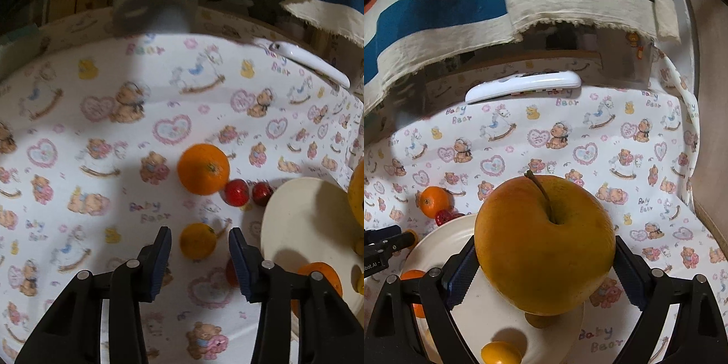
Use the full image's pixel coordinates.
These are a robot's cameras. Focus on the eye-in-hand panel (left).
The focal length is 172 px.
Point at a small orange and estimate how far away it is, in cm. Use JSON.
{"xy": [197, 244], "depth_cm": 11.9}
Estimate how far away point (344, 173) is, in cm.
30.1
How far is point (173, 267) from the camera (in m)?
0.125
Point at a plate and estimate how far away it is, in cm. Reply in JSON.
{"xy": [311, 224], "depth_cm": 15.5}
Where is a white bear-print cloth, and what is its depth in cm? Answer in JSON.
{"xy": [87, 168], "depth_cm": 14.3}
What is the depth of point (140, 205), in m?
0.159
